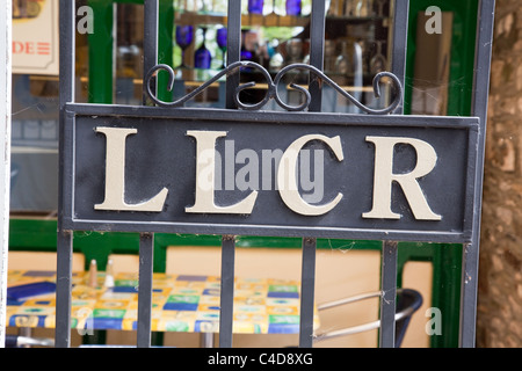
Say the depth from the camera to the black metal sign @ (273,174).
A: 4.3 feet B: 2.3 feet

A

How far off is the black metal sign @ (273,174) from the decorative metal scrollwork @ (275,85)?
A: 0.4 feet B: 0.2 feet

A

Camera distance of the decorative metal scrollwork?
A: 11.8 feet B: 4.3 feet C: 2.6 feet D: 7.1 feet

B

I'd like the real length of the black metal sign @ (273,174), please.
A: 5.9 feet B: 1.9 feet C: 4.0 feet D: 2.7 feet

B

